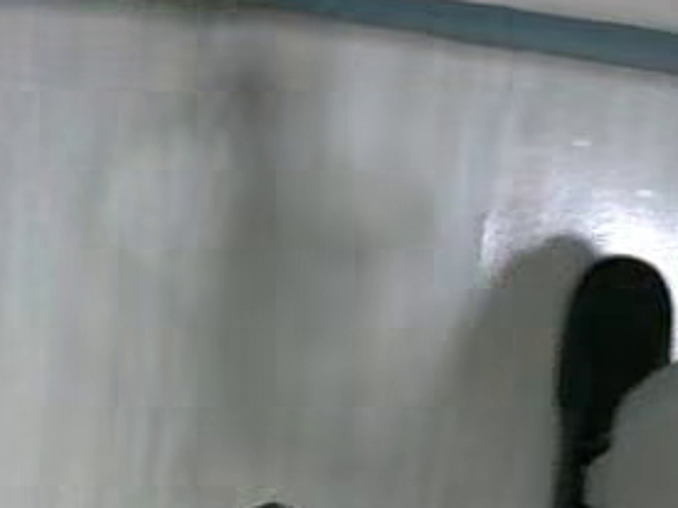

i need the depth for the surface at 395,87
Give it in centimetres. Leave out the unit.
56.8
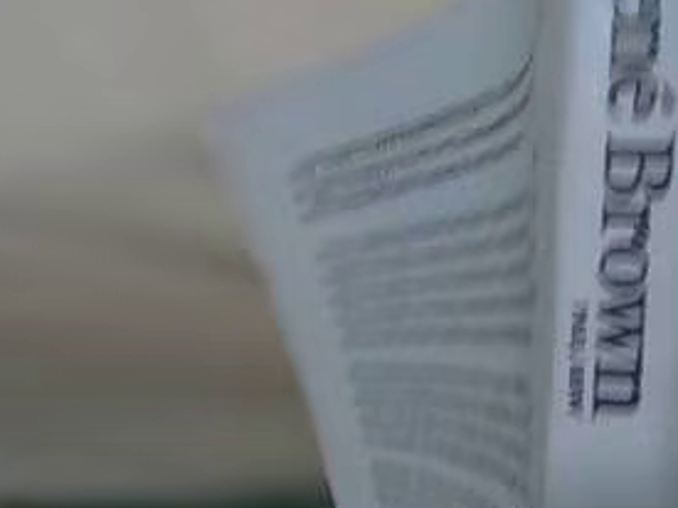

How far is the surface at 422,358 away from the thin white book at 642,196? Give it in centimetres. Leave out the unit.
8.6
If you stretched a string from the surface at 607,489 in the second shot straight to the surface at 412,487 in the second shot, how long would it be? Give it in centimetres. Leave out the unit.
10.0
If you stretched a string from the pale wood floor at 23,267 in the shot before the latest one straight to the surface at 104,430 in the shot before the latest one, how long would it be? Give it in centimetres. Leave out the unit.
10.1
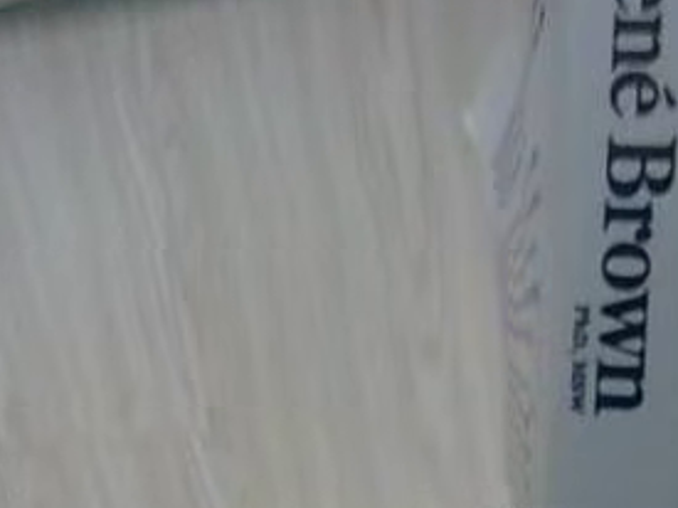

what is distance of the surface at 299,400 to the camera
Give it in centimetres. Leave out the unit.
71.0
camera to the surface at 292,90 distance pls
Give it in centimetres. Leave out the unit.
65.7
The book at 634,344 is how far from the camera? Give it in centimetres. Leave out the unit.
6.1
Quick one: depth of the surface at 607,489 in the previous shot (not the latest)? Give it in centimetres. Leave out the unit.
6.3
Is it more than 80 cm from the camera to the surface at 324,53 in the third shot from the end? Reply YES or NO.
NO
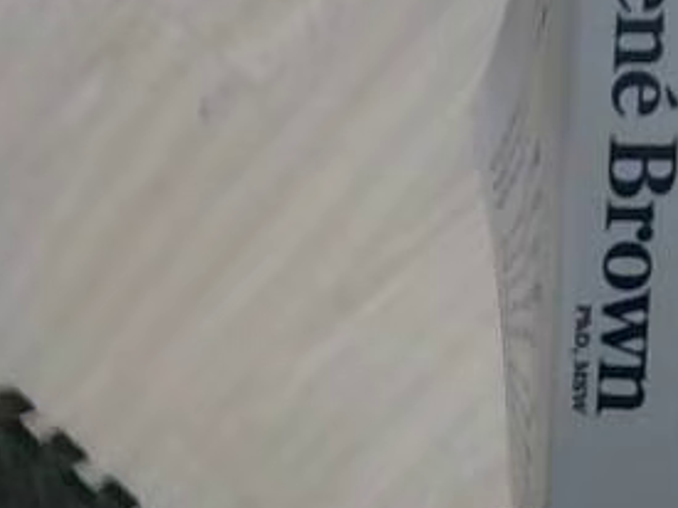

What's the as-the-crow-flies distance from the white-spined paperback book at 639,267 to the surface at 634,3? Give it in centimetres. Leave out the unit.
1.7
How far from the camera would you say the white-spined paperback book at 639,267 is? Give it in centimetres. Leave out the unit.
6.3
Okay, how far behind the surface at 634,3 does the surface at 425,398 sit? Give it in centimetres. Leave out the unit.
59.9
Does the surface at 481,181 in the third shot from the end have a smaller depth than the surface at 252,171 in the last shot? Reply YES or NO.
YES
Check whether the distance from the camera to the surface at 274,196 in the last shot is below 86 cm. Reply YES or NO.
YES
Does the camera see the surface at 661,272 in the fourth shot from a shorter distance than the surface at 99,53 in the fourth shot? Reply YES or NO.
YES
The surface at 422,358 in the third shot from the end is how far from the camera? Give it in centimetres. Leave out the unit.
14.8
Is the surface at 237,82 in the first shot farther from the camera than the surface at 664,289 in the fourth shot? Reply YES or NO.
YES
